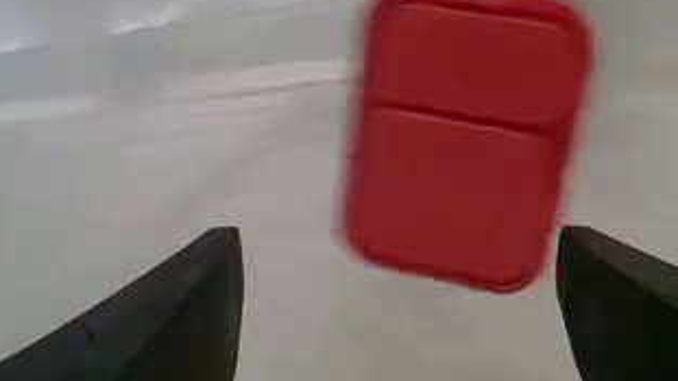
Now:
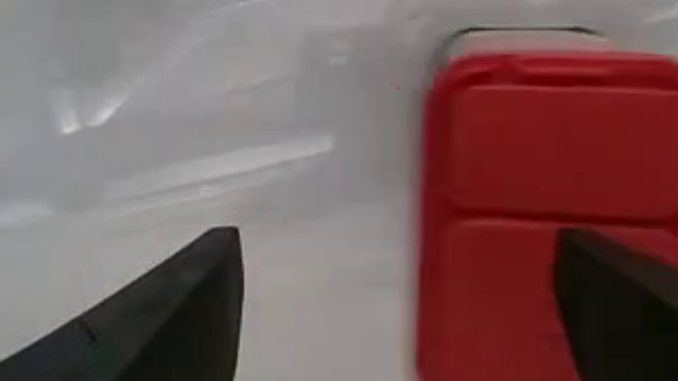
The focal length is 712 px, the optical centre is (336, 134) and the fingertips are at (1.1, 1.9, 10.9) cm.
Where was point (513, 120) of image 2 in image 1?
[432, 34]
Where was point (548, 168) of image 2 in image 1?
[455, 75]
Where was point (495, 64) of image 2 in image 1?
out of view
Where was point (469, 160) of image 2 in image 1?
[393, 62]
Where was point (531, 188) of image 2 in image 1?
[440, 90]
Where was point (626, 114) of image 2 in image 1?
[523, 37]
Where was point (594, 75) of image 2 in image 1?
[494, 5]
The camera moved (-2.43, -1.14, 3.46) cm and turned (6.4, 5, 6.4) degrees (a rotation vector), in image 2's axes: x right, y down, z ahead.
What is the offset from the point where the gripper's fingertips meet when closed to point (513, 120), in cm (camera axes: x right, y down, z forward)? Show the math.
In image 1: (432, 34)
Lens distortion: small
Without the rotation = (432, 34) rotated by (-6.4, -5, -6.4) degrees = (362, 108)
Disparity in x = 362 - 513 = -151 px
Pixels from centre = 362 - 336 = 26 px
Depth = (focal length * move right - pixels from centre * move ahead) / disparity = (712 * (-2.43) - 26 * 3.46) / (-151) = (-1730.16 - 89.96) / (-151) = -1820.12 / (-151) = 12.1 cm
Right of the camera = (x - centre x) * depth / focal length = (513 - 336) * 12.1 / 712 = 3.0 cm
Down from the camera = (y - centre y) * depth / focal length = (120 - 134) * 12.1 / 712 = -0.2 cm
Offset = (right, down, depth) - fingertips = (3.0, -0.2, 12.1) - (1.1, 1.9, 10.9) = (1.9, -2.1, 1.2) cm
Would the fingertips close on that exact spot? no
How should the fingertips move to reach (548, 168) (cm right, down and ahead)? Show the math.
In image 1: (455, 75)
Lens distortion: small
Without the rotation = (455, 75) rotated by (-6.4, -5, -6.4) degrees = (389, 145)
Disparity in x = 389 - 548 = -159 px
Pixels from centre = 389 - 336 = 53 px
Depth = (focal length * move right - pixels from centre * move ahead) / disparity = (712 * (-2.43) - 53 * 3.46) / (-159) = (-1730.16 - 183.38) / (-159) = -1913.54 / (-159) = 12.0 cm
Right of the camera = (x - centre x) * depth / focal length = (548 - 336) * 12.0 / 712 = 3.6 cm
Down from the camera = (y - centre y) * depth / focal length = (168 - 134) * 12.0 / 712 = 0.6 cm
Offset = (right, down, depth) - fingertips = (3.6, 0.6, 12.0) - (1.1, 1.9, 10.9) = (2.5, -1.3, 1.1) cm
Would the fingertips close on that exact spot? maybe
